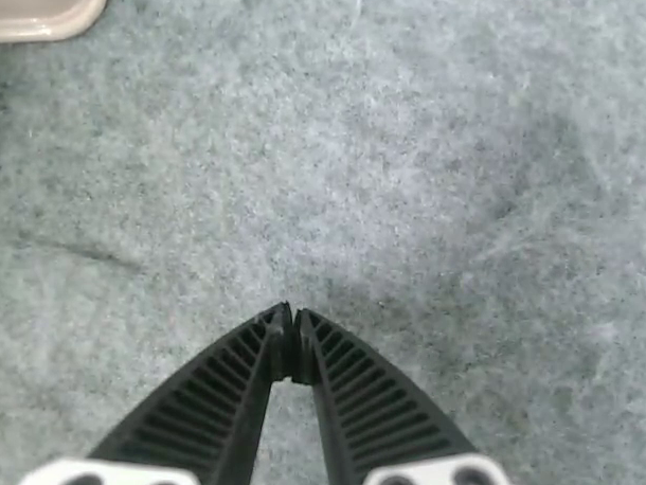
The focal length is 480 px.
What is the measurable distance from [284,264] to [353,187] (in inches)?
1.38

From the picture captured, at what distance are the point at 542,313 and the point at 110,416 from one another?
5.47 inches

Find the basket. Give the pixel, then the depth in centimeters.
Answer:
(39,12), 16.0 centimeters

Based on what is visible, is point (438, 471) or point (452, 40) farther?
point (452, 40)

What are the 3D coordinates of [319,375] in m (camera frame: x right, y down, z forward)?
(-0.001, 0.029, 0.105)

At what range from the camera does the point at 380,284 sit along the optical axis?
0.513 feet

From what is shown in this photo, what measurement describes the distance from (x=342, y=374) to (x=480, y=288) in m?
0.073

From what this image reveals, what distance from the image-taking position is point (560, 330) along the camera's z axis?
6.11 inches

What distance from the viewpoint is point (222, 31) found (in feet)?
0.557

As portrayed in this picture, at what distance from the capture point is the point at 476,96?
0.170 m

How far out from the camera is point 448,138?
0.547 ft

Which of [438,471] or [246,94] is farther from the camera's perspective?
[246,94]

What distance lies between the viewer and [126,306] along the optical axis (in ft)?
0.494

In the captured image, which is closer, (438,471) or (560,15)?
(438,471)

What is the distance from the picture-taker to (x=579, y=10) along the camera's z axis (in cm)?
17.7

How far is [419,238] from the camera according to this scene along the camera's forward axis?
160 millimetres

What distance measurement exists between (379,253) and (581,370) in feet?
0.245

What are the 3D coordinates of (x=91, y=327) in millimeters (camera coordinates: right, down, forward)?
(-71, 26, 149)
